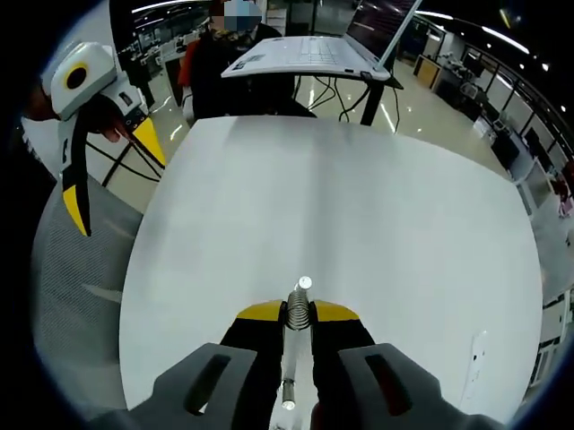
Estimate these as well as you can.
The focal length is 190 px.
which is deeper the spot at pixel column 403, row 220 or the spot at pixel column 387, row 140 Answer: The spot at pixel column 387, row 140.
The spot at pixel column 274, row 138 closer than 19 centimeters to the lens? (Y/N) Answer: N.
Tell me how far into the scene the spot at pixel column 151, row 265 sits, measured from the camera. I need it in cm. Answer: Approx. 20.7 centimeters.
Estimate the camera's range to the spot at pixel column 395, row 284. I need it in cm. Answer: Approx. 21.1 centimeters.
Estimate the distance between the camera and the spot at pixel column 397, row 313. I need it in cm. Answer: Approx. 19.3 centimeters.
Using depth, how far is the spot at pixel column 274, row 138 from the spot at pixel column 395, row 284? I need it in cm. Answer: Approx. 31.0 centimeters.
